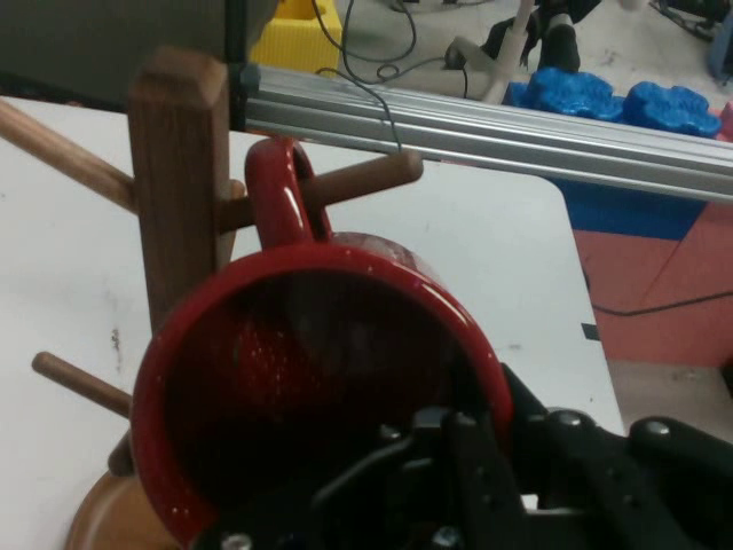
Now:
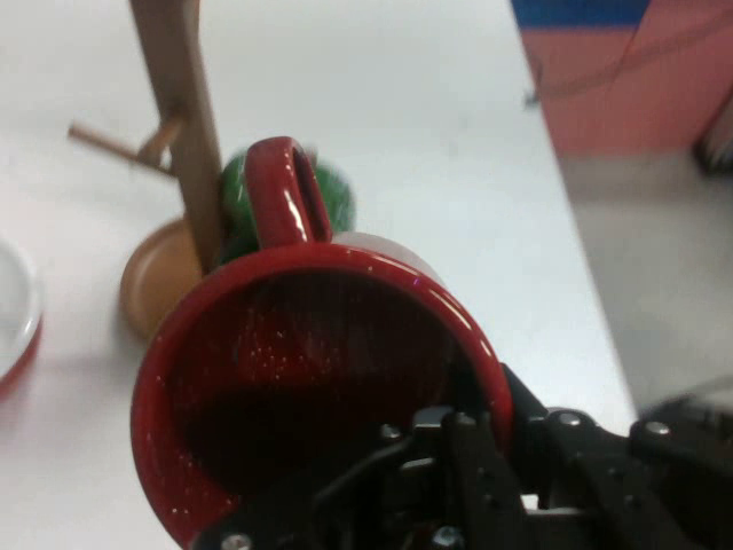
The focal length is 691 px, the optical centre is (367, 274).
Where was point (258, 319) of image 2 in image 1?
moved
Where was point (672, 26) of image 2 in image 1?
[716, 251]
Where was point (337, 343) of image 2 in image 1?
moved
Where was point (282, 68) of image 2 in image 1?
hidden
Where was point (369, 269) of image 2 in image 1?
moved
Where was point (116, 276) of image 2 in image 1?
[67, 509]
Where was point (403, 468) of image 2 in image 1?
moved
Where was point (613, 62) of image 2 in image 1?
[650, 276]
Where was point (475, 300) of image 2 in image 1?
out of view
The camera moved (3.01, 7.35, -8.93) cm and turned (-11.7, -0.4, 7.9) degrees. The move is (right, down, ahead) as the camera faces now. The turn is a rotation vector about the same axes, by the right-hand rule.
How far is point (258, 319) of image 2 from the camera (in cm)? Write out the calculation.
Match in image 1: it moved, so can't triangulate
Depth by eye ~ 20.1 cm
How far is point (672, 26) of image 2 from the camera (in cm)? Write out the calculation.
Match in image 1: (716, 251)
Lens distortion: small
Corrected for the turn = (716, 251) rotated by (11.7, 0.4, -7.9) degrees = (718, 56)
Shift in x = 718 - 672 = 46 px
Pixels from centre = 718 - 367 = 351 px
Depth = (focal length * move right - pixels from centre * move ahead) / shift = (691 * 3.01 - 351 * (-8.93)) / 46 = (2079.91 - (-3134.43)) / 46 = 5214.34 / 46 = 113.4 cm
